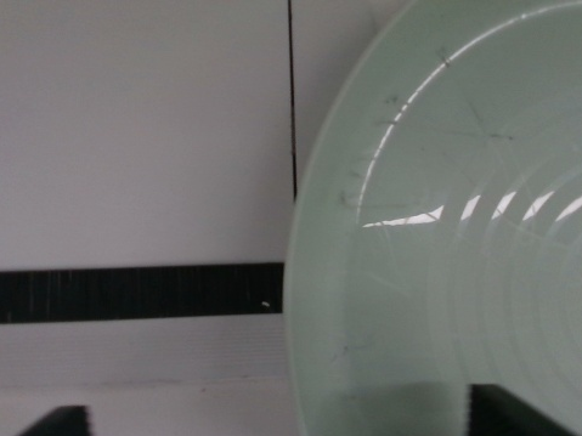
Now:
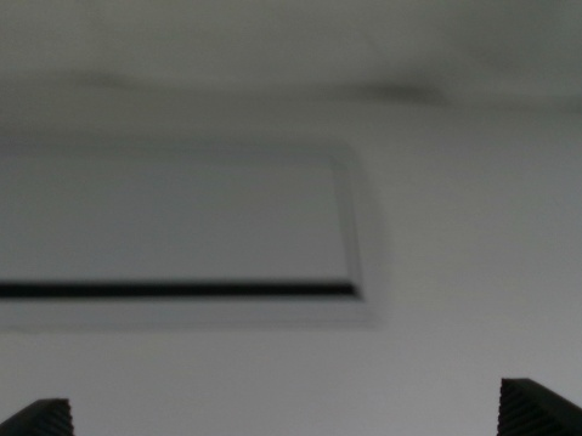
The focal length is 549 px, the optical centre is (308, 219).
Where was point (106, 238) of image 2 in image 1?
out of view
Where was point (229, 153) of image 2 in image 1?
out of view
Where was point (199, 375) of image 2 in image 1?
out of view
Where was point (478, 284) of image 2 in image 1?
out of view
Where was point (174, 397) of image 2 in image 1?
out of view
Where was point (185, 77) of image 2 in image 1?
out of view
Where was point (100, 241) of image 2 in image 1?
out of view
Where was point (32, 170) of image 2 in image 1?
out of view
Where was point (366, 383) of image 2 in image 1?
out of view
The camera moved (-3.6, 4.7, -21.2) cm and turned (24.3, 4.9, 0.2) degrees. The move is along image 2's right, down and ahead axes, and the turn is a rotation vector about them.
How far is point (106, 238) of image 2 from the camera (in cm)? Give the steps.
Same point in image 1: out of view, so can't triangulate
Depth ~ 33.5 cm
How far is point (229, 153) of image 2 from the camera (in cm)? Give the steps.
Same point in image 1: out of view, so can't triangulate
Depth ~ 37.7 cm
